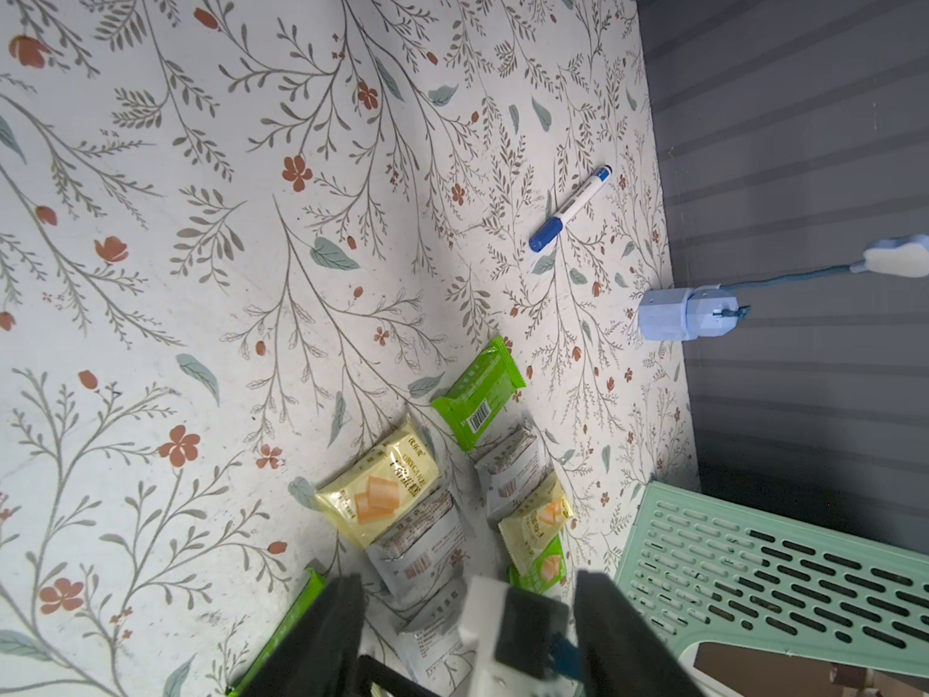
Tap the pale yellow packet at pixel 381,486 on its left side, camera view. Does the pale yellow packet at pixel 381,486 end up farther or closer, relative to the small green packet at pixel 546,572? closer
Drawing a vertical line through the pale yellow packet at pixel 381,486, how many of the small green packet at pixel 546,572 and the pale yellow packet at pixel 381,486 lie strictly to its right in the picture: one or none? one
